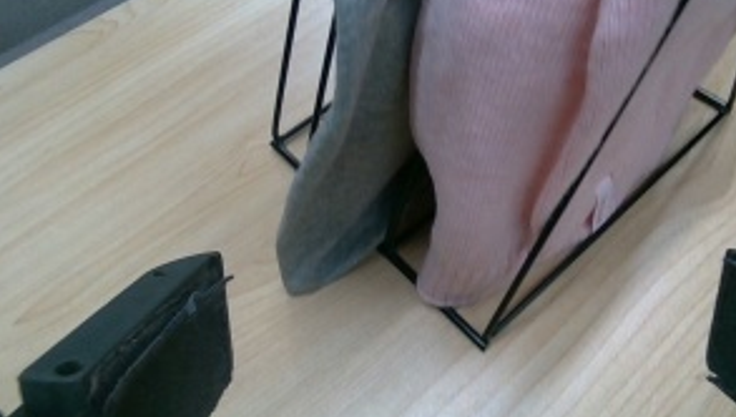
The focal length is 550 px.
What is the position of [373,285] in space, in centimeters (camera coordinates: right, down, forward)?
(0.3, 3.6, 25.1)

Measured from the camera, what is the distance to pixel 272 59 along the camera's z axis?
347mm

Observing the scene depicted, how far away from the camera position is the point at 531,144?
0.16 m

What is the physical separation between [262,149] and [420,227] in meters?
0.10

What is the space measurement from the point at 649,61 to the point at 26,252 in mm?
293

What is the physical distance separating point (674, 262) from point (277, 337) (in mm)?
183

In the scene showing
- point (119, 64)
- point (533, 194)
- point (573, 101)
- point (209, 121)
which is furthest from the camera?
point (119, 64)

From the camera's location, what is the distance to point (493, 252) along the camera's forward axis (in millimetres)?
202

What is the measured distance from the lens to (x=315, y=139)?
7.37 inches

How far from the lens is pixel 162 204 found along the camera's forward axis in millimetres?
293

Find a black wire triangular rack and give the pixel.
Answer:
(481, 332)

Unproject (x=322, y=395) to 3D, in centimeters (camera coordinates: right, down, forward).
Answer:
(-1.9, 7.9, 22.6)

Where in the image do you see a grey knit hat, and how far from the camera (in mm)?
(362, 104), 176 mm

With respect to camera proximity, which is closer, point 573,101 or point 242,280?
point 573,101

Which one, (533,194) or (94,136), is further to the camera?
(94,136)

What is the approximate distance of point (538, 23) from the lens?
13.4cm

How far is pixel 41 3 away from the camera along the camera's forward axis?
56.62 inches

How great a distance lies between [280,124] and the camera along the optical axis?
1.031 ft

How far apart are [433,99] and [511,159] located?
0.03 m

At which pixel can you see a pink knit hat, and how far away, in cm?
[543, 81], 14.4 cm
